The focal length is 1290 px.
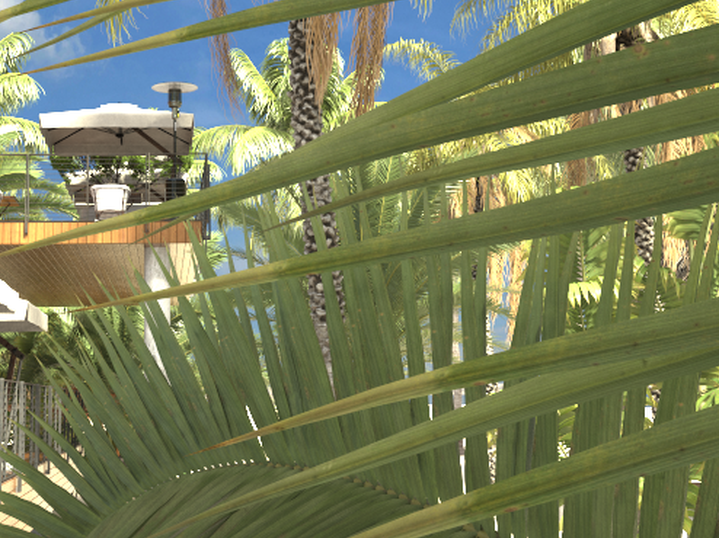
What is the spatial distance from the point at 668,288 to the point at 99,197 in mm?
11801

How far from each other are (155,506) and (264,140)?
4412 centimetres

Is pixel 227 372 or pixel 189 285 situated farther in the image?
pixel 227 372

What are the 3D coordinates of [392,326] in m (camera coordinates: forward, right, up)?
(1.10, 0.03, -0.05)

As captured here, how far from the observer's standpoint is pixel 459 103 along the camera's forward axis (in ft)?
0.85

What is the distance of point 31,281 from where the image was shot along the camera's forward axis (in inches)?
924

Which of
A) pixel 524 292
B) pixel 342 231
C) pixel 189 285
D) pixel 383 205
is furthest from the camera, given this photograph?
pixel 383 205

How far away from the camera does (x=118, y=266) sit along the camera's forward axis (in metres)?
21.4

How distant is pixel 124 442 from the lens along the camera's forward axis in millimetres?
1547

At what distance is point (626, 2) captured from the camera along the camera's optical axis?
0.31 meters

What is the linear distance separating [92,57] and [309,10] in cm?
4

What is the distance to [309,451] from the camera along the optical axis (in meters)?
1.19

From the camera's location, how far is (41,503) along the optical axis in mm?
16579

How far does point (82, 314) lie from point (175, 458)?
29.3 m

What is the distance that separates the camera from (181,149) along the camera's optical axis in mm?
22174

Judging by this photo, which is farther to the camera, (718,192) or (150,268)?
(150,268)

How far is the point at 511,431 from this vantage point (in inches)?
39.0

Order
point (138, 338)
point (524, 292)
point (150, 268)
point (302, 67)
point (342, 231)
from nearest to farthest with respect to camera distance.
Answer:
1. point (524, 292)
2. point (342, 231)
3. point (138, 338)
4. point (302, 67)
5. point (150, 268)

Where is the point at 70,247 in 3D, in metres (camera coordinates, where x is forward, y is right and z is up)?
(18.59, -4.20, 0.30)

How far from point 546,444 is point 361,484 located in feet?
0.74

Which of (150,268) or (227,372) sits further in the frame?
(150,268)

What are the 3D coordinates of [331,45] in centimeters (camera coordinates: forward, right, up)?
(1462, -32, 255)

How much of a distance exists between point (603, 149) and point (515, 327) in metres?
0.81
